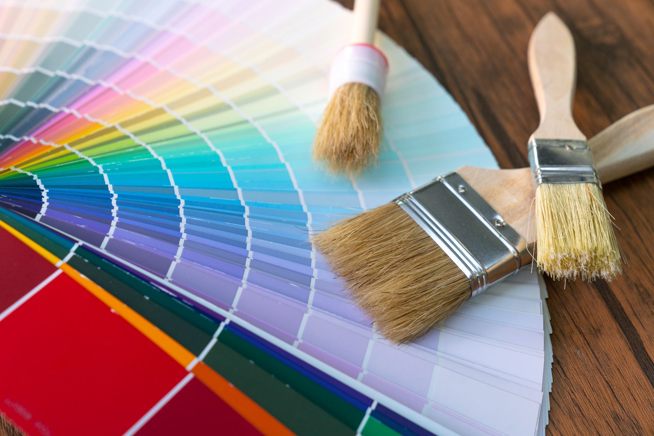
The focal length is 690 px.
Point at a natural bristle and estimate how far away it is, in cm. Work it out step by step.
Location: (394, 272)
Edge pixels: (338, 222), (447, 316)
Span in the image = √((447 - 338)² + (316 - 222)²) = 144 px
Real span ≈ 7.6 cm
Distance = focal length × real span / span in the image = 690 × 7.6 / 144 = 36.4 cm
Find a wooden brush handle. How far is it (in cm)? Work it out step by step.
Location: (553, 78)
Edge pixels: (548, 13), (558, 139)
Span in the image = √((558 - 548)² + (139 - 13)²) = 126 px
Real span ≈ 8.2 cm
Distance = focal length × real span / span in the image = 690 × 8.2 / 126 = 44.9 cm
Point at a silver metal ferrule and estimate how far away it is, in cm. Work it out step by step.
Location: (467, 230)
Edge pixels: (420, 187), (513, 273)
Span in the image = √((513 - 420)² + (273 - 187)²) = 127 px
Real span ≈ 6.9 cm
Distance = focal length × real span / span in the image = 690 × 6.9 / 127 = 37.5 cm
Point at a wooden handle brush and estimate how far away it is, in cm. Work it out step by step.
Location: (565, 169)
Edge pixels: (543, 18), (585, 279)
Span in the image = √((585 - 543)² + (279 - 18)²) = 264 px
Real span ≈ 14.6 cm
Distance = focal length × real span / span in the image = 690 × 14.6 / 264 = 38.2 cm
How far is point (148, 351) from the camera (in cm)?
34.8
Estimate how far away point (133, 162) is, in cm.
41.3
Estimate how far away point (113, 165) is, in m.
0.409
